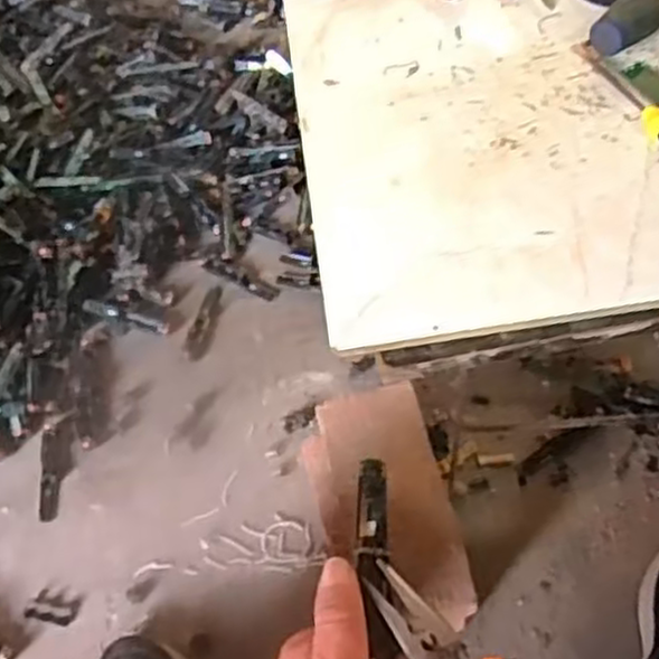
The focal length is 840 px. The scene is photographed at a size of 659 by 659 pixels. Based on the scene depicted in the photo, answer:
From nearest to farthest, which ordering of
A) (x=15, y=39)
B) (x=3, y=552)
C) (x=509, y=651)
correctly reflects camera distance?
(x=509, y=651)
(x=3, y=552)
(x=15, y=39)

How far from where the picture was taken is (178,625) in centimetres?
81.3

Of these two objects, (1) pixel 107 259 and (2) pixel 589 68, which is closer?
(2) pixel 589 68

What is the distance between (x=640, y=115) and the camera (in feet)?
1.630

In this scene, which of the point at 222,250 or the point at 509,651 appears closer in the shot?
the point at 509,651

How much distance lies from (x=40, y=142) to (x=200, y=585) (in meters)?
0.556

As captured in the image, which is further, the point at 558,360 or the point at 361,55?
the point at 558,360

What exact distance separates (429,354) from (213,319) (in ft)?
1.741

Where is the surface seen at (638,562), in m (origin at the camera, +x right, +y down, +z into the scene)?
(0.291, 0.220, 0.785)

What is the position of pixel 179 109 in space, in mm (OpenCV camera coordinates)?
(-191, -282, 1083)

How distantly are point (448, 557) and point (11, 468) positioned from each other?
464 millimetres

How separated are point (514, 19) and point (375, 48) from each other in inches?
3.75

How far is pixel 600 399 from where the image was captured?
0.868 meters

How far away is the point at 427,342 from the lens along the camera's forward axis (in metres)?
0.452

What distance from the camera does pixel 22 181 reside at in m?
1.014

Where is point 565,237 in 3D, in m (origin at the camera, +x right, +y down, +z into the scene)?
(0.132, -0.051, 0.464)

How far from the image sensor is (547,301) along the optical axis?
0.450 meters

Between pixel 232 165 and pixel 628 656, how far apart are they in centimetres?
69.0

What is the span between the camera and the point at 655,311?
450 mm

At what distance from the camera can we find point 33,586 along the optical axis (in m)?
0.839

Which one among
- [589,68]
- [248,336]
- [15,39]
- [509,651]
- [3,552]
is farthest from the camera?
[15,39]

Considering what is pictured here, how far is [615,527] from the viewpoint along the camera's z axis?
2.653 feet

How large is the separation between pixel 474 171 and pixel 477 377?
43.1 cm
